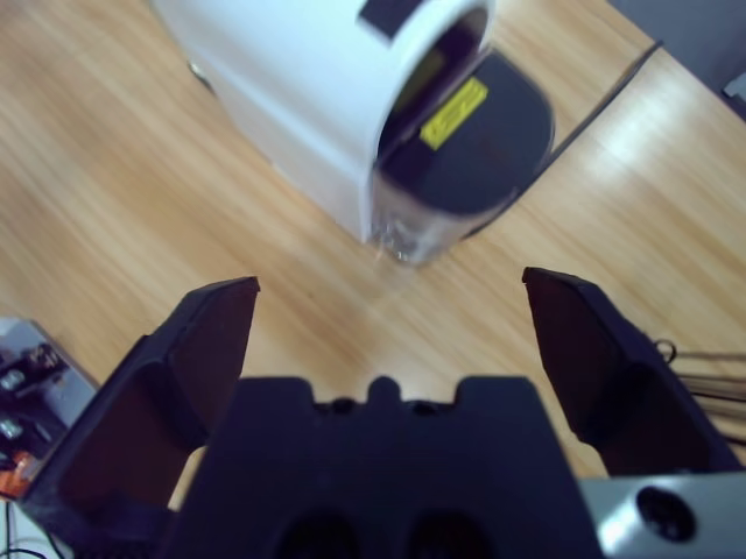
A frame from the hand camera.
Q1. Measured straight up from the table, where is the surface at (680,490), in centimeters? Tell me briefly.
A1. Relative to the table, the height of the surface at (680,490) is 29.8 centimetres.

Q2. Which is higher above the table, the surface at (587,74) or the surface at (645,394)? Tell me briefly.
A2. The one that's higher is the surface at (645,394).

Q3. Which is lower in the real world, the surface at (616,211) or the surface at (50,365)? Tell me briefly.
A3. The one that's lower is the surface at (616,211).

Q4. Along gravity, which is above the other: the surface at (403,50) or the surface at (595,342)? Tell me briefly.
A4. The one that's higher is the surface at (595,342).

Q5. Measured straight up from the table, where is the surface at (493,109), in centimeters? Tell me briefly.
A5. Relative to the table, the height of the surface at (493,109) is 16.7 centimetres.

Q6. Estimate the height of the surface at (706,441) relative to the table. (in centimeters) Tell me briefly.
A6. The surface at (706,441) is 28.9 centimetres above the table.

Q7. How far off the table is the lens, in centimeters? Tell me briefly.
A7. The lens's height over the table is 34.4 centimetres.

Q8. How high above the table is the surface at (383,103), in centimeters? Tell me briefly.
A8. Relative to the table, the height of the surface at (383,103) is 20.0 centimetres.

